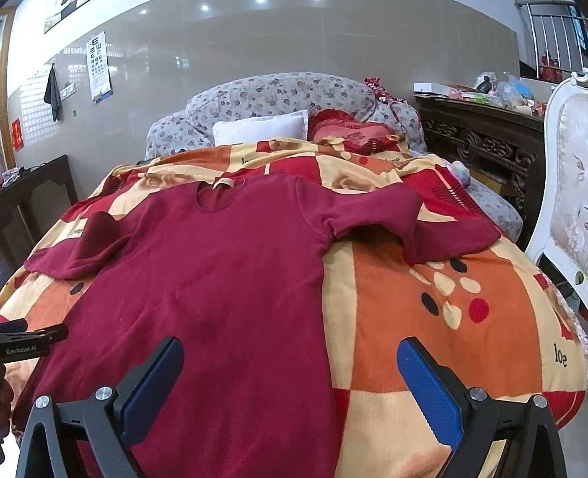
The distance between the lens and the spot at 316,413 is 0.157 m.
The distance between the camera and the spot at 176,329 comes out to 0.235 m.
The estimated distance from the spot at 176,329 to the spot at 168,450 is 0.129 m.
The z-distance from the camera to the spot at 388,350 is 0.210 m.
In this photo, of the spot at 494,257 and the spot at 211,117, the more distant one is the spot at 211,117.
The depth of the spot at 168,450 is 0.127 m.
From where the picture was taken, the spot at 103,193 is about 0.645 m away.
The distance separating the spot at 494,257 and the spot at 388,350 is roughly 0.255 m.
